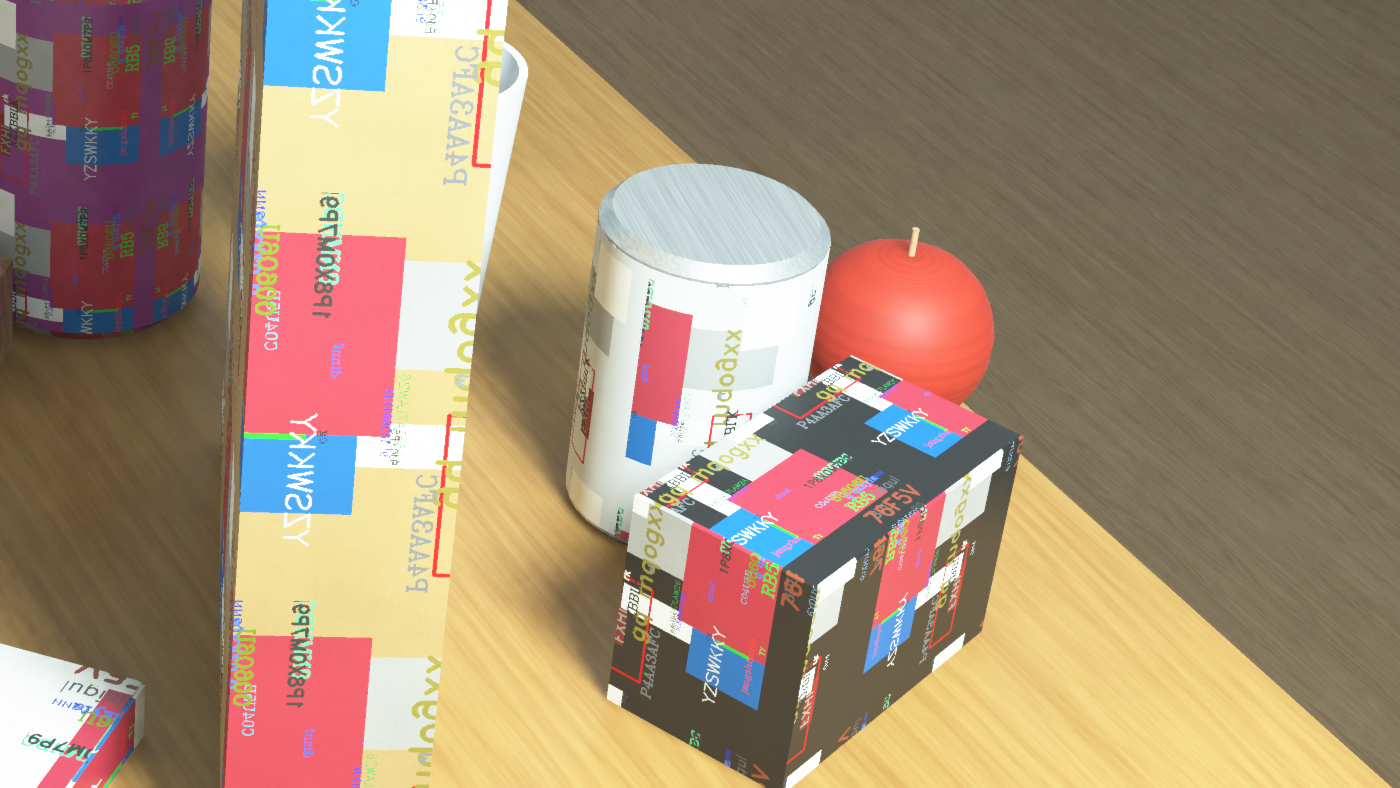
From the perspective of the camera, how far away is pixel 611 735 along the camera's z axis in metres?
0.904

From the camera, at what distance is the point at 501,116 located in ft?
3.352

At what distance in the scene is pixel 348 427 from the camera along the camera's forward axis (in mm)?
759

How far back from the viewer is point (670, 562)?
880 millimetres

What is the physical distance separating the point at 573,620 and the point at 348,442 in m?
0.204

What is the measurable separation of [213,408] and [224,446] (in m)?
0.081

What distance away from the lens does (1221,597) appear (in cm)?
236.9

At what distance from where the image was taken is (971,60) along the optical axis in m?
3.156

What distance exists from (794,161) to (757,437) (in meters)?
2.013

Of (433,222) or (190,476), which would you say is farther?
(190,476)

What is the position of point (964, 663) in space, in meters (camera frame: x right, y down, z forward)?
(0.083, 0.085, 0.957)

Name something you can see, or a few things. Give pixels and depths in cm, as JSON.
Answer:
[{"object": "box", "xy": [810, 570], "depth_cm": 85.6}]

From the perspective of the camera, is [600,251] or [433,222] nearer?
[433,222]

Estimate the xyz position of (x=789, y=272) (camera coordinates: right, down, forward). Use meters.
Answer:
(0.028, -0.037, 0.937)

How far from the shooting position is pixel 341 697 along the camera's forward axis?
80.4 centimetres

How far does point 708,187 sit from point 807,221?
0.035 metres

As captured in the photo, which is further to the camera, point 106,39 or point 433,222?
point 106,39

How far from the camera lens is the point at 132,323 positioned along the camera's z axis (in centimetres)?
105.1
